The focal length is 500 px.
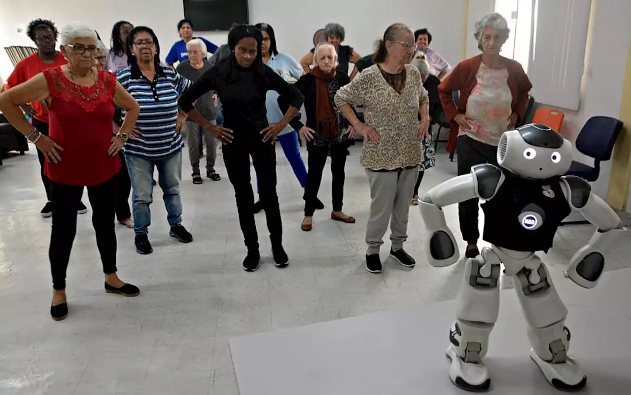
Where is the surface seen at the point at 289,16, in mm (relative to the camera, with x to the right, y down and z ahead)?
(-361, -2518, 6945)

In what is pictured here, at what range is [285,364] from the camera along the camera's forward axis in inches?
75.5

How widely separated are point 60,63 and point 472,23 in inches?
208

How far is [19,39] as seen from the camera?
7.10 m

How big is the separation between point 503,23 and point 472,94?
0.38m

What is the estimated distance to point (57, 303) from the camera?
8.03 feet

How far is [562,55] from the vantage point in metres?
4.28

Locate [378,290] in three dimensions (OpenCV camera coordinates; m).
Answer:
(0.33, 0.49, 2.63)

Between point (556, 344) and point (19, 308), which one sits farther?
point (19, 308)

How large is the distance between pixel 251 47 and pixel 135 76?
30.7 inches

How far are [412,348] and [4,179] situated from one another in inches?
193

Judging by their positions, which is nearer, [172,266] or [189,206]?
[172,266]

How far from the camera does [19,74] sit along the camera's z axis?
3.08 m

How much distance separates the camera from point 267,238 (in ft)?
11.2

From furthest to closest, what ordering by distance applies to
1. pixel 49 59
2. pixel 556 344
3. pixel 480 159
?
pixel 49 59
pixel 480 159
pixel 556 344

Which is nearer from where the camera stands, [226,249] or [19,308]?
[19,308]

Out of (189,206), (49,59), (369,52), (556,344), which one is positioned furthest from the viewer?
(369,52)

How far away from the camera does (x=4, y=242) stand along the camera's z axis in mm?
3465

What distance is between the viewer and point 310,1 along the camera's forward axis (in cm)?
691

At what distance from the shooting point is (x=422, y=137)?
2.63m

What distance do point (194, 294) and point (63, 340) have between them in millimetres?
650

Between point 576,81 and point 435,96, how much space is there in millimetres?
1149

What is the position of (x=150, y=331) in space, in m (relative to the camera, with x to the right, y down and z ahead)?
(-0.76, 0.62, 2.30)
